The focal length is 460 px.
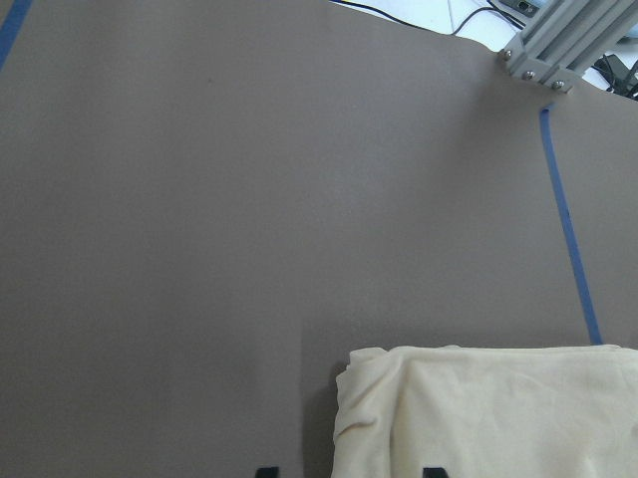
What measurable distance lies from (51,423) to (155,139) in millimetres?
159

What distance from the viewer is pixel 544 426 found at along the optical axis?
0.889 feet

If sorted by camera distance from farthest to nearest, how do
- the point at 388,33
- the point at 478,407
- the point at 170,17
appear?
1. the point at 388,33
2. the point at 170,17
3. the point at 478,407

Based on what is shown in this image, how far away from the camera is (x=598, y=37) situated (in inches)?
14.59

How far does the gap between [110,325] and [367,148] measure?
0.654ft

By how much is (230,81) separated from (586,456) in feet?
1.059

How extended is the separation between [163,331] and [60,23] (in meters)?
0.209

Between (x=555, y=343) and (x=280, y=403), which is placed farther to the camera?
(x=555, y=343)

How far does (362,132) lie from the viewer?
33.1 centimetres

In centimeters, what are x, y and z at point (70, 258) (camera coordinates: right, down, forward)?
(-12.4, 0.8, 23.0)

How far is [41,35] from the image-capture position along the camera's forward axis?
0.281 m

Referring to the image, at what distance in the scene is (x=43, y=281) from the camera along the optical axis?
22.2 cm

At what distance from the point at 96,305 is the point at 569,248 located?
321 millimetres

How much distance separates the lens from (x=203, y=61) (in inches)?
12.31

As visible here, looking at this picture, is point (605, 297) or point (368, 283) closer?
point (368, 283)

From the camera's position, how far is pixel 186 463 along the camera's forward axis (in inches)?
8.18

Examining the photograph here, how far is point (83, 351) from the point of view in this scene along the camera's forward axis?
21.5 centimetres

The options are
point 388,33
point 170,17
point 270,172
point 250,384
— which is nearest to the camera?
point 250,384

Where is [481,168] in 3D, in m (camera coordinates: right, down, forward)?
(0.124, -0.056, 0.354)

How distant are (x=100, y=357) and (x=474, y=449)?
0.197 meters

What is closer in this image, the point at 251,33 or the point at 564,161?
the point at 251,33

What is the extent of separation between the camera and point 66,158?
25.2 cm

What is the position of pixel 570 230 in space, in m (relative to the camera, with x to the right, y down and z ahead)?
(0.193, -0.009, 0.356)
